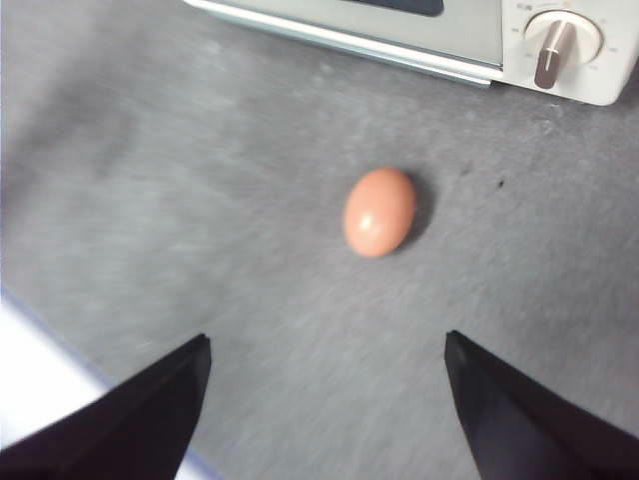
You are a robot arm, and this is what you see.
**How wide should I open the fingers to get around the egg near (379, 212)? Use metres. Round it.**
Just about 0.04 metres.

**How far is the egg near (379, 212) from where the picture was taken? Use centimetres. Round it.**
I'd say 28 centimetres.

